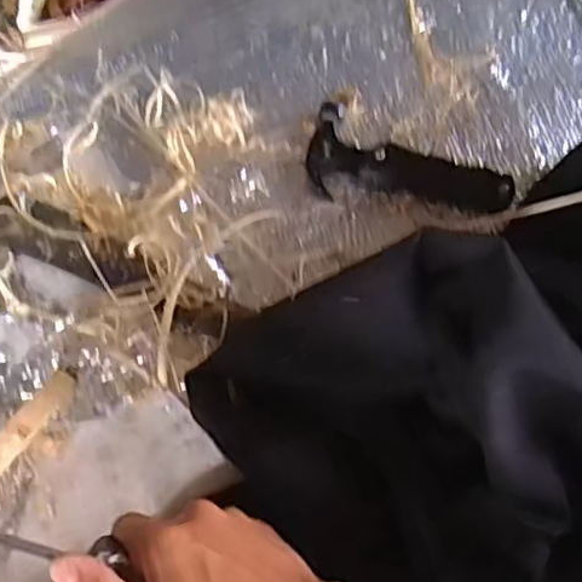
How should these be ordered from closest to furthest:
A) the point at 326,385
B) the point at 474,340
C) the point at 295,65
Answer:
the point at 474,340 < the point at 326,385 < the point at 295,65

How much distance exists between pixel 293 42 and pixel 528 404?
1.192 ft

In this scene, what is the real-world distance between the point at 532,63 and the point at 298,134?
0.203 meters

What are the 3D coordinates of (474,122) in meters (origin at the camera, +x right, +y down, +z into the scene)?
(0.147, -0.134, 0.589)

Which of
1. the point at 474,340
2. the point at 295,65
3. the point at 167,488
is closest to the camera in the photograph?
the point at 474,340

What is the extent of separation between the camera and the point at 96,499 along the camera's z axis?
0.539 m

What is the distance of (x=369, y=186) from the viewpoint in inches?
22.77

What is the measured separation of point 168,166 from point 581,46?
349mm

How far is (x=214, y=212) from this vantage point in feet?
1.890

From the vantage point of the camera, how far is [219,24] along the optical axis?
629 millimetres

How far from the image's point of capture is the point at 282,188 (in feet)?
1.895

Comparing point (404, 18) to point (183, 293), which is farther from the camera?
point (404, 18)

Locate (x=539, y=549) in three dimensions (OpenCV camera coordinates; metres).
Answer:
(0.139, 0.145, 0.406)

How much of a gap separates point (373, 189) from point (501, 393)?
8.99 inches

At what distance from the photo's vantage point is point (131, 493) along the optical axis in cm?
54.1

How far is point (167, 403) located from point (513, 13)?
1.376 ft

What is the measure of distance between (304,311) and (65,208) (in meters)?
0.221

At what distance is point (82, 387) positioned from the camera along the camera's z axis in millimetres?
560

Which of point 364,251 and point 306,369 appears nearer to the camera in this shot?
point 306,369

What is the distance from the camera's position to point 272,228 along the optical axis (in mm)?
573

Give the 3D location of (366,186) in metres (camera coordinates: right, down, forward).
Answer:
(0.059, -0.081, 0.579)

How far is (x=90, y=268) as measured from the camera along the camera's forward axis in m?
0.569

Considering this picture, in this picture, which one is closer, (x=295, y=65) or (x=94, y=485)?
(x=94, y=485)
